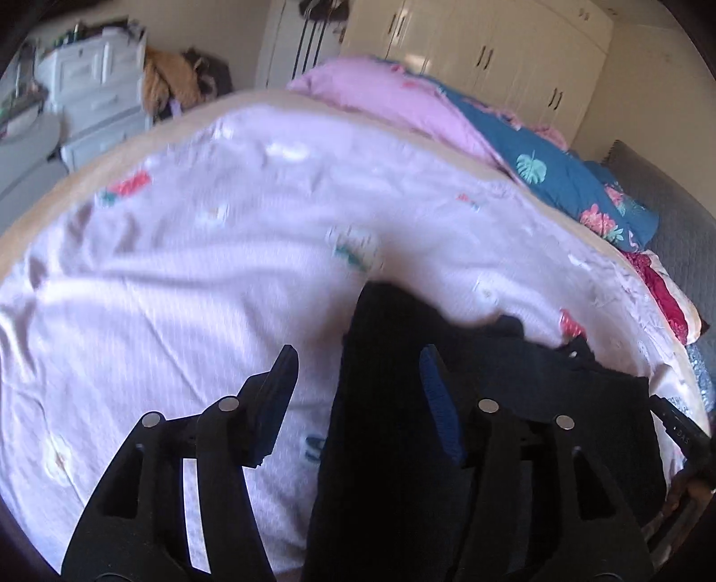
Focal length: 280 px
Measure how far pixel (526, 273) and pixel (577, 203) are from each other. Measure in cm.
73.2

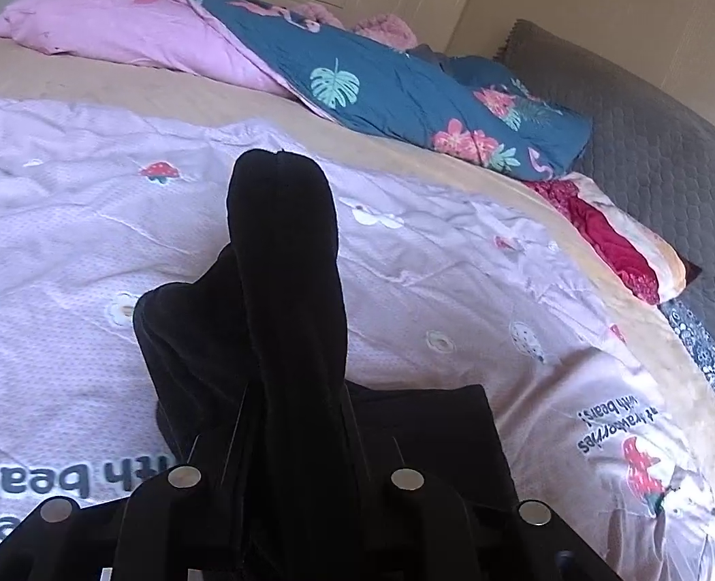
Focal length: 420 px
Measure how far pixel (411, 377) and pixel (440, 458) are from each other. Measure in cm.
9.0

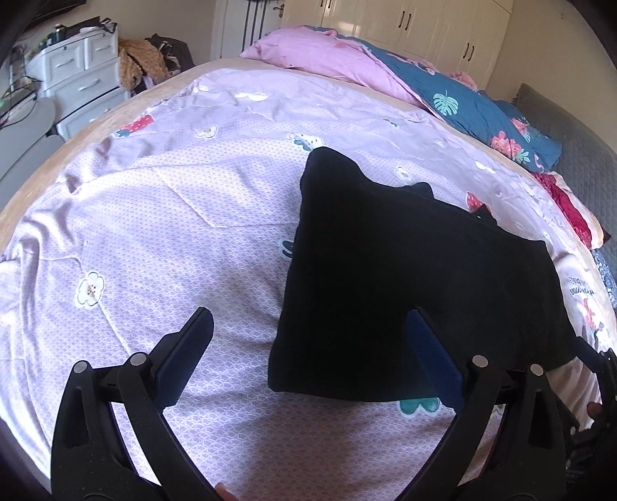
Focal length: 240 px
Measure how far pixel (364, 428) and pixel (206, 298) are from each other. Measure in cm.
13.5

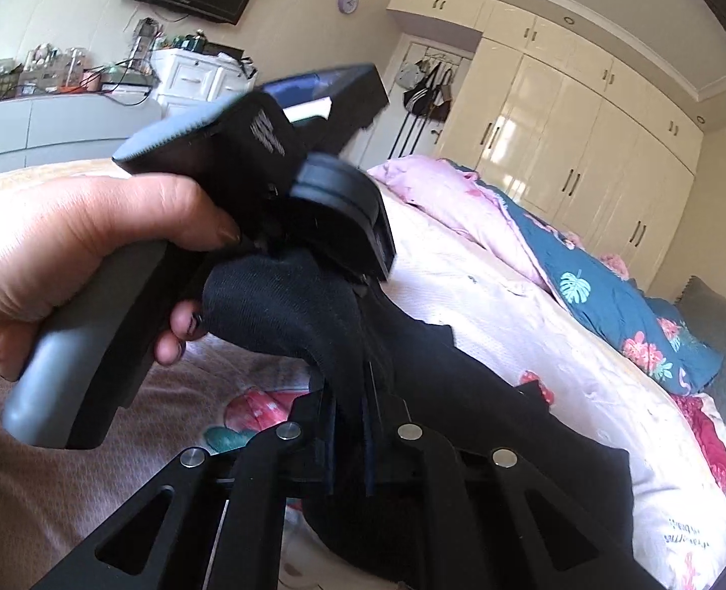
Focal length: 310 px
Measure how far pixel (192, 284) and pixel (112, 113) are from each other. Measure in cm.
122.6

